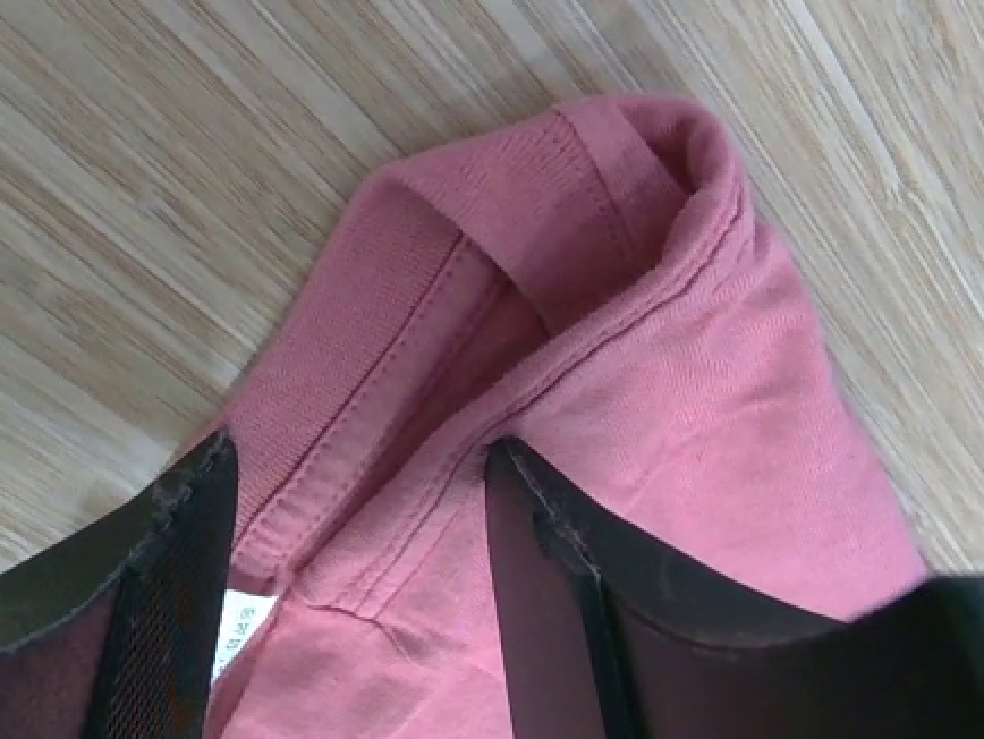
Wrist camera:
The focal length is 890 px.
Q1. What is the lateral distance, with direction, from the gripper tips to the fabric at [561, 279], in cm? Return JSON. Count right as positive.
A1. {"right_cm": 3.2}

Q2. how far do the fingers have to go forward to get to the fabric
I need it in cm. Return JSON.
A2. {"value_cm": 1.9}

